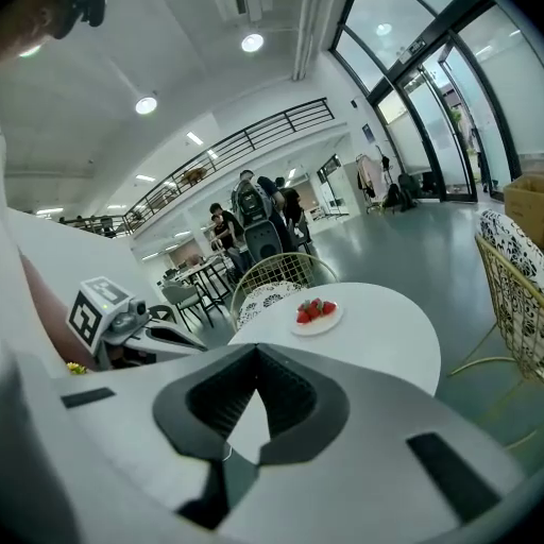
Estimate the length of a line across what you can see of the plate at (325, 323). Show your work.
Actual size ≈ 12.8 cm
Edge pixels: (293, 333), (343, 313)
Apparent size = √((343 - 293)² + (333 - 313)²) = 54 px
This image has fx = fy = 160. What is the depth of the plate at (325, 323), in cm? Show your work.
Distance from the camera = focal length · actual size / apparent size = 160 · 12.8 / 54 = 37.9 cm
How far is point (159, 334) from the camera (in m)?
0.204
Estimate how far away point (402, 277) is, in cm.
130.1
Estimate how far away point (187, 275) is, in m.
2.472
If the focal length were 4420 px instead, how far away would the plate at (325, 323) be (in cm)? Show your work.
Distance from the camera = focal length · actual size / apparent size = 4420 · 12.8 / 54 = 1047.7 cm
